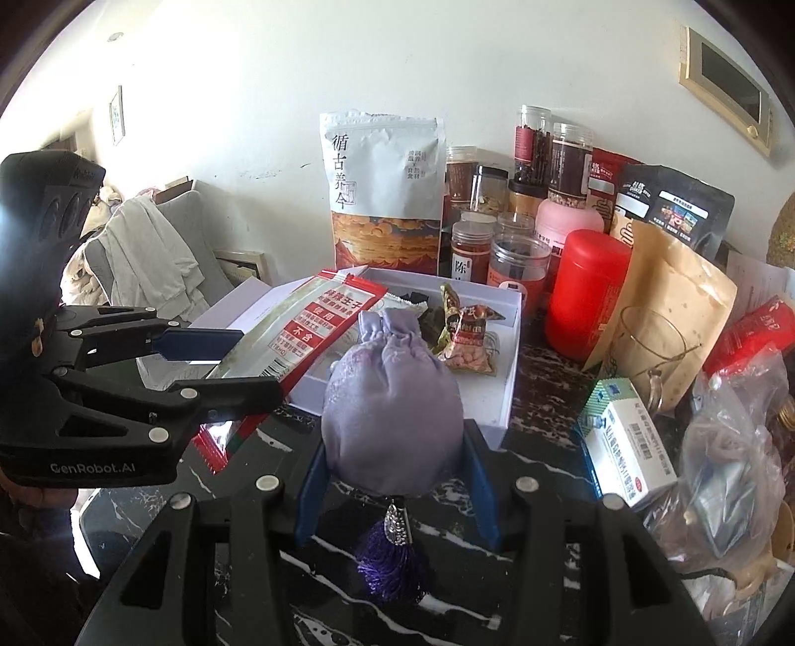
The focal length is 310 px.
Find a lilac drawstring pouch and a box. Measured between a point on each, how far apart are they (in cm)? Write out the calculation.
Lilac drawstring pouch: pixel (393, 411), depth ≈ 9.7 cm
Box: pixel (630, 465), depth ≈ 17.6 cm
Difference in the image plane ≈ 20.4 cm
Depth difference = 17.6 - 9.7 = 7.9 cm
Distance = sqrt(difference in the image plane^2 + depth difference^2) = sqrt(20.4^2 + 7.9^2) = 21.9 cm
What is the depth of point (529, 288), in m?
0.379
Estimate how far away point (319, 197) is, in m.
0.693
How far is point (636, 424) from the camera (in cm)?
19.4
